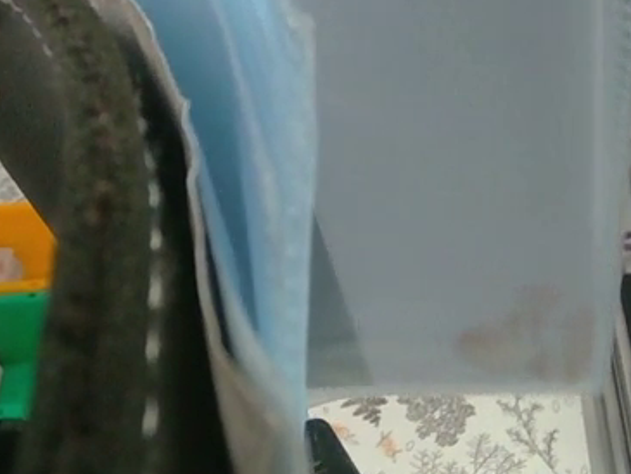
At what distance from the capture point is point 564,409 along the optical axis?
60.7cm

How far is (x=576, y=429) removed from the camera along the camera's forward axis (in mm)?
595

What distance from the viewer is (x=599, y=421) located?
0.599 m

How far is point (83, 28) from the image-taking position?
0.195 feet

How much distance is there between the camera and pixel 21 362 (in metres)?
0.640

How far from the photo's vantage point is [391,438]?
1.938 ft
